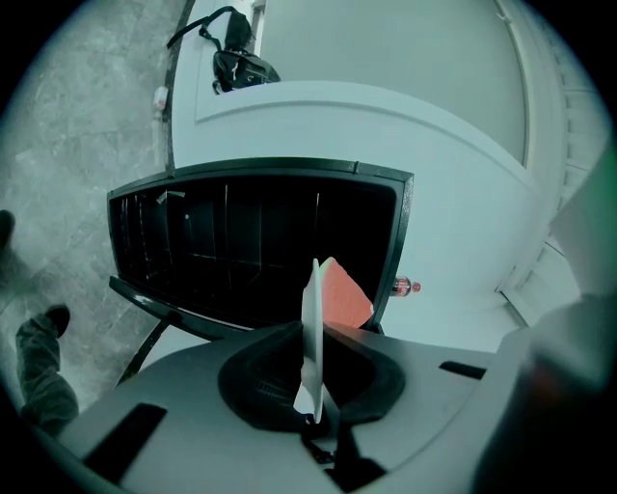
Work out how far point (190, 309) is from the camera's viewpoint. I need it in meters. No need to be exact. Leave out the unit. 0.33
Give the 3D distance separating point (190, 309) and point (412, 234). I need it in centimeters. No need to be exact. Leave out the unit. 84
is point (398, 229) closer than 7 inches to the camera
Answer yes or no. No.
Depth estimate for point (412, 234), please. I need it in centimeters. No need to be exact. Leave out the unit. 55
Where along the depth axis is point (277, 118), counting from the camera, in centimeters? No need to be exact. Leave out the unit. 45
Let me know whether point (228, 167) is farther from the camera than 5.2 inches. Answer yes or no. Yes.
